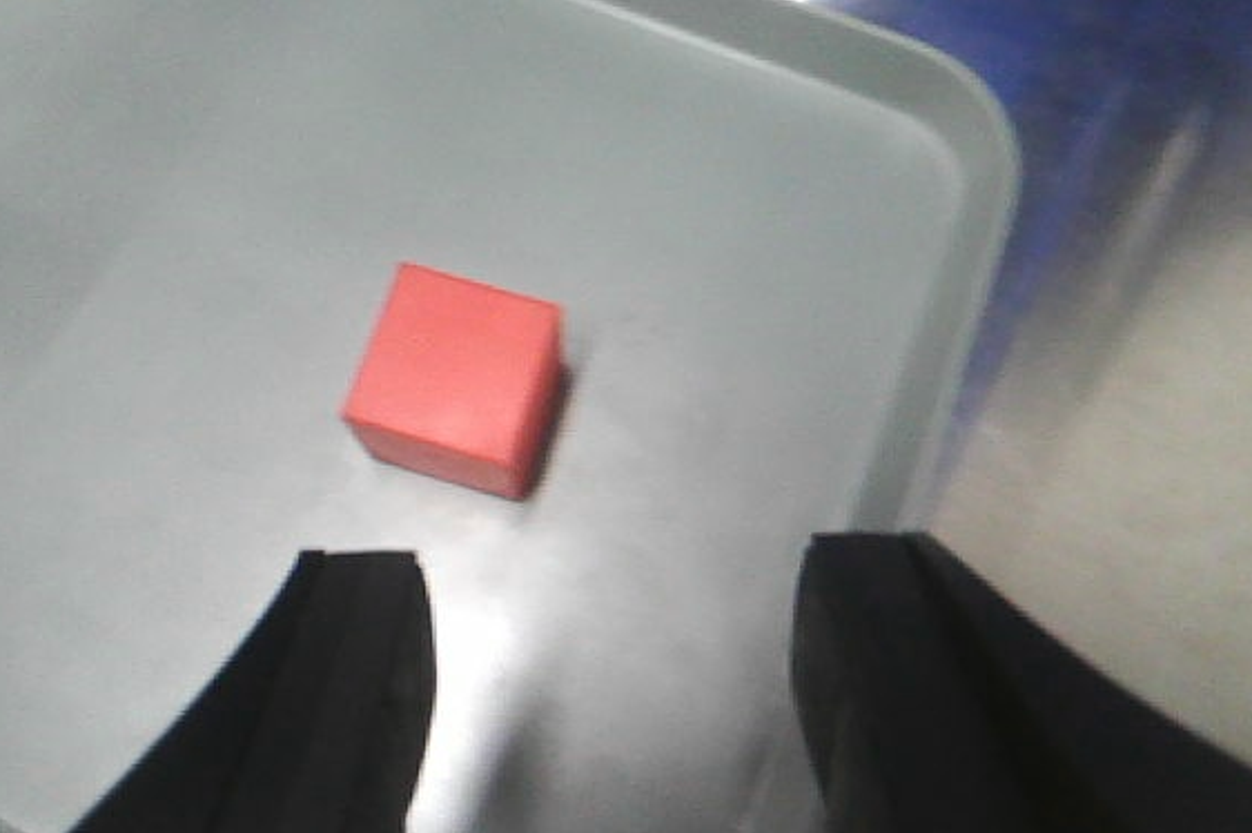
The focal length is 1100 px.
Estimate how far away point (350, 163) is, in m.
0.275
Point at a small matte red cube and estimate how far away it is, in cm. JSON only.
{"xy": [457, 377], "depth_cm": 21.7}
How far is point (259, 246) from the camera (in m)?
0.266
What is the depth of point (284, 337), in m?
0.257
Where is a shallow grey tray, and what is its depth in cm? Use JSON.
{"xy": [241, 65], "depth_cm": 28.9}
